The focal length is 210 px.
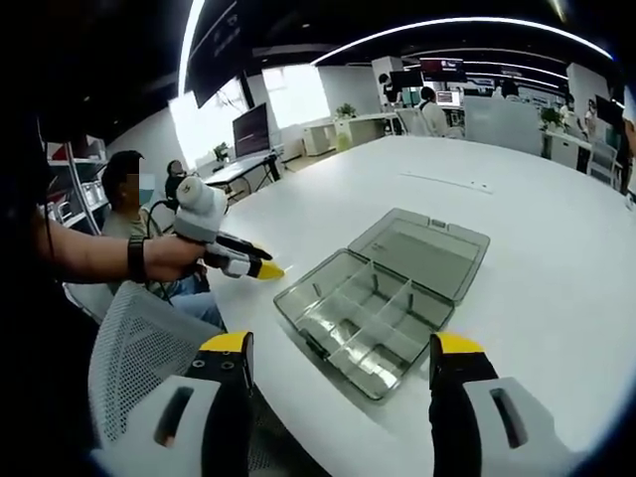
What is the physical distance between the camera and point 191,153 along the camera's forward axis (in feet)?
10.592

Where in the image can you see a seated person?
[124, 194]

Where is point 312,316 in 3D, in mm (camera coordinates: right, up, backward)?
(-22, -75, -201)

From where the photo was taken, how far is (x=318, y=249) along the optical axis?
1.214ft

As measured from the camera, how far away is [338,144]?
4051 mm

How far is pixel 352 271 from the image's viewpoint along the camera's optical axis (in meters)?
0.280

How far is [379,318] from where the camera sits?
182mm

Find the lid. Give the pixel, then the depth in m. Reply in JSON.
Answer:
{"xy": [425, 248], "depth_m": 0.253}

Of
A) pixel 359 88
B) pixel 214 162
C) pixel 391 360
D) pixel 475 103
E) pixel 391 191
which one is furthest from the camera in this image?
pixel 359 88

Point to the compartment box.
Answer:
(363, 318)

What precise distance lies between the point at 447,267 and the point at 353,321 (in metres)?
0.127

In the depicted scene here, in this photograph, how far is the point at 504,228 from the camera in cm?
28.8

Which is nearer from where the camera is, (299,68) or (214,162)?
(214,162)

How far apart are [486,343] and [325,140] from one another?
496.0 centimetres

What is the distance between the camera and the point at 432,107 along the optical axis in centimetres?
172.2

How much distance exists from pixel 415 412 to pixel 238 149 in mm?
1200

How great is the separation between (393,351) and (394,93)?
4976 millimetres

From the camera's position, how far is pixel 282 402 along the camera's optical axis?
165mm

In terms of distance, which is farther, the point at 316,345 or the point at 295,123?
the point at 295,123

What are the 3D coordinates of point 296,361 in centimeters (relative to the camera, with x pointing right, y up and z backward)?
(-4.3, -13.4, -20.6)
